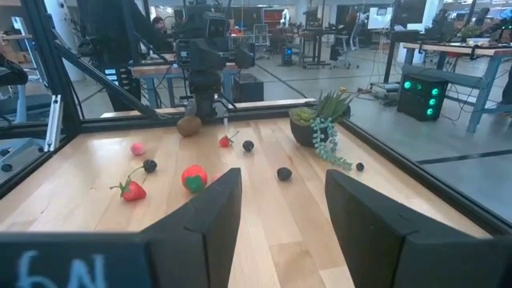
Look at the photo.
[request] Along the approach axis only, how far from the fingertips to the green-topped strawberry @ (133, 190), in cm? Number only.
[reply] 25.9
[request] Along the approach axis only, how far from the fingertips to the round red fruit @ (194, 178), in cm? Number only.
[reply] 27.3
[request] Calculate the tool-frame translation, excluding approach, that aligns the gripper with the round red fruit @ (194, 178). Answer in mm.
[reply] 108 to the left, 143 down
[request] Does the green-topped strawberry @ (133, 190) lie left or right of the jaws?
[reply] left
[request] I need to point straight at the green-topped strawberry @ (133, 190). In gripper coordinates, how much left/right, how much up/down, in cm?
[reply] 20.2 to the left, 15.8 down
